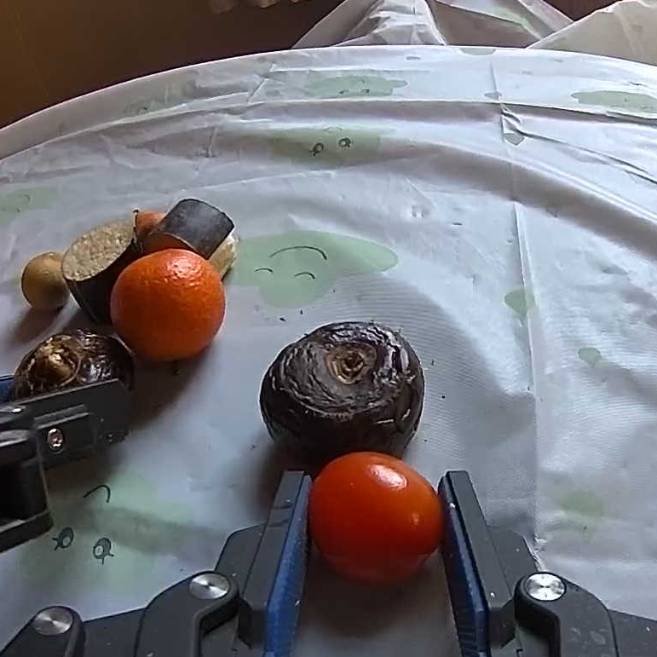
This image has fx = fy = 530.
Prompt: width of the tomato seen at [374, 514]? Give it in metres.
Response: around 0.030 metres

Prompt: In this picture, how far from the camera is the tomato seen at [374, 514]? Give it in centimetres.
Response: around 10.5 centimetres

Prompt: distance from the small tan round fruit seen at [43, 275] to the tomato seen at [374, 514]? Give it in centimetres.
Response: around 17.9 centimetres

